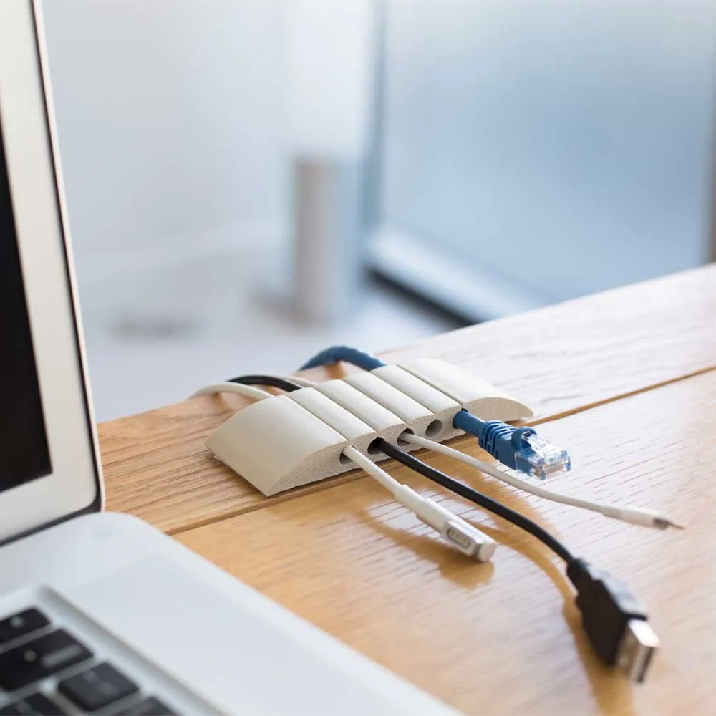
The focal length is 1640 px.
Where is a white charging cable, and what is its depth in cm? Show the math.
Position in the image: (397, 489)
Endpoints: (213, 384), (494, 551)
Size in pixels = √((494 − 213)² + (551 − 384)²) = 327 px
Real size ≈ 11.7 cm
Distance = focal length × real size ÷ size in pixels = 1640 × 11.7 ÷ 327 = 58.7 cm
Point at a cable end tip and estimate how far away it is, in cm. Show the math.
Position in the image: (637, 649)
Endpoints: (632, 680), (642, 619)
Size in pixels = √((642 − 632)² + (680 − 619)²) = 62 px
Real size ≈ 1.9 cm
Distance = focal length × real size ÷ size in pixels = 1640 × 1.9 ÷ 62 = 50.3 cm
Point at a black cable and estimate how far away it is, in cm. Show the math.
Position in the image: (591, 584)
Endpoints: (244, 375), (656, 647)
Size in pixels = √((656 − 244)² + (647 − 375)²) = 494 px
Real size ≈ 16.0 cm
Distance = focal length × real size ÷ size in pixels = 1640 × 16.0 ÷ 494 = 53.1 cm
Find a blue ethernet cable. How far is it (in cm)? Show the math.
Position in the image: (485, 432)
Endpoints: (324, 350), (565, 470)
Size in pixels = √((565 − 324)² + (470 − 350)²) = 269 px
Real size ≈ 10.2 cm
Distance = focal length × real size ÷ size in pixels = 1640 × 10.2 ÷ 269 = 62.2 cm
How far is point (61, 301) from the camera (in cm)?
54.1
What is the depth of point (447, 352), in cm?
74.4
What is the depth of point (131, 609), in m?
0.52
